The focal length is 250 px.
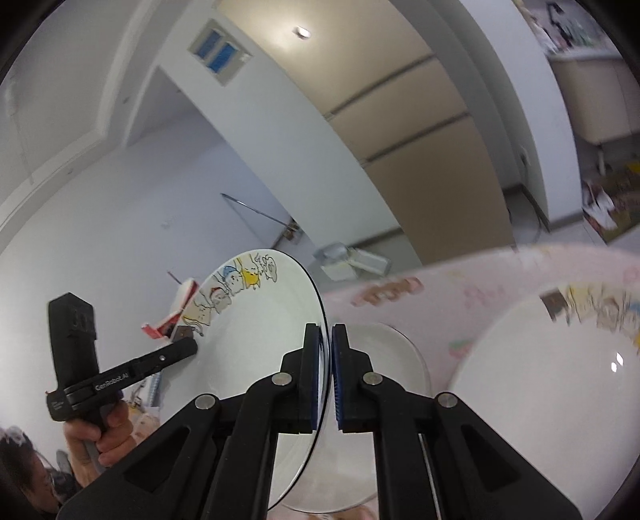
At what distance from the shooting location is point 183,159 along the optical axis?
100.48 inches

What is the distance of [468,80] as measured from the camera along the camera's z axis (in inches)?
33.20

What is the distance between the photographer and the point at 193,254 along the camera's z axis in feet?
8.169

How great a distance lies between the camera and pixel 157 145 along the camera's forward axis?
2276mm

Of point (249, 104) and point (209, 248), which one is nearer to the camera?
point (249, 104)

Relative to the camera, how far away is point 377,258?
160.3 cm

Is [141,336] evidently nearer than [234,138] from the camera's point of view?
No

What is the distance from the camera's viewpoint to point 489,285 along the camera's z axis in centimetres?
20.7

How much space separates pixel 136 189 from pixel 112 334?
1544 mm

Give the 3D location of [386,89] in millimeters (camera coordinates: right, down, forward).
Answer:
(244, -643, 698)

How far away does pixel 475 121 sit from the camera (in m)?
0.994

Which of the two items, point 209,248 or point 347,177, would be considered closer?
point 347,177

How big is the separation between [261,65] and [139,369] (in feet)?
5.548

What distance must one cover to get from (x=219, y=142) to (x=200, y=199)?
101.0cm

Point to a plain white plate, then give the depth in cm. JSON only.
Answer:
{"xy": [400, 360], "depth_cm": 19.4}

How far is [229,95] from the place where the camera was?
1.338 metres

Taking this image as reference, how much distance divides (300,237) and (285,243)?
32.8 cm

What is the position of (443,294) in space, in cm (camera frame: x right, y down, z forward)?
(13.5, 3.0, 24.2)
